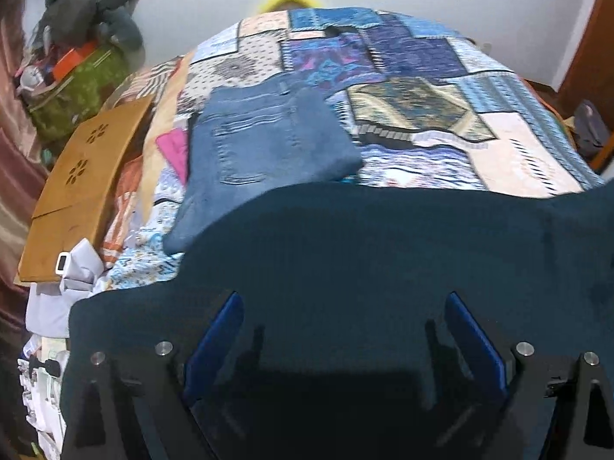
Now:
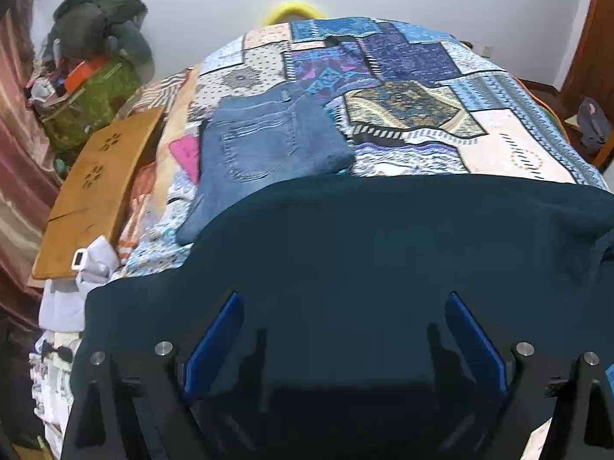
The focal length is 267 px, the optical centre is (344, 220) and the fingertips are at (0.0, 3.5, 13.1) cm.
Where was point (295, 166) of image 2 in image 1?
[297, 169]
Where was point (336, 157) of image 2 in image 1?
[344, 162]
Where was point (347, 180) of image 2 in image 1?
[355, 189]
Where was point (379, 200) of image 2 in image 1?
[386, 210]
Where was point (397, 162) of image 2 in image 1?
[407, 168]
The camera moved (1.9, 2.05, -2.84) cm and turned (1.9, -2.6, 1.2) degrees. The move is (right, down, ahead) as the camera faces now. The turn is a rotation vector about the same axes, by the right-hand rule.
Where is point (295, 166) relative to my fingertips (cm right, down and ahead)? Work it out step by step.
In image 1: (297, 169)
Lens distortion: small
Without the rotation = (297, 169) rotated by (-1.9, 2.6, -1.2) degrees = (309, 179)
Disparity in x = 309 − 295 = 14 px
Pixels from centre = 309 − 344 = -35 px
Depth = (focal length × move right − pixels from centre × move ahead) ÷ disparity = (267 × 1.9 − (-35) × (-2.84)) ÷ 14 = (507.3 − 99.4) ÷ 14 = 407.9 ÷ 14 = 29.1 cm
Right of the camera ≈ -5.5 cm
Down from the camera ≈ -6.1 cm
Offset = (right, down, depth) − fingertips = (-5.5, -6.1, 29.1) − (0.0, 3.5, 13.1) = (-5.5, -9.6, 16.0) cm
Between the fingers? no
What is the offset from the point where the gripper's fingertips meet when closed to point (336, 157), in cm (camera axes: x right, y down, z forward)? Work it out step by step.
In image 1: (344, 162)
Lens distortion: small
Without the rotation = (344, 162) rotated by (-1.9, 2.6, -1.2) degrees = (355, 171)
Disparity in x = 355 − 336 = 19 px
Pixels from centre = 355 − 344 = 11 px
Depth = (focal length × move right − pixels from centre × move ahead) ÷ disparity = (267 × 1.9 − 11 × (-2.84)) ÷ 19 = (507.3 − (-31.24)) ÷ 19 = 538.54 ÷ 19 = 28.3 cm
Right of the camera = (x − centre x) × depth ÷ focal length = (336 − 344) × 28.3 ÷ 267 = -0.8 cm
Down from the camera = (y − centre y) × depth ÷ focal length = (157 − 220) × 28.3 ÷ 267 = -6.7 cm
Offset = (right, down, depth) − fingertips = (-0.8, -6.7, 28.3) − (0.0, 3.5, 13.1) = (-0.8, -10.2, 15.2) cm
Between the fingers? no
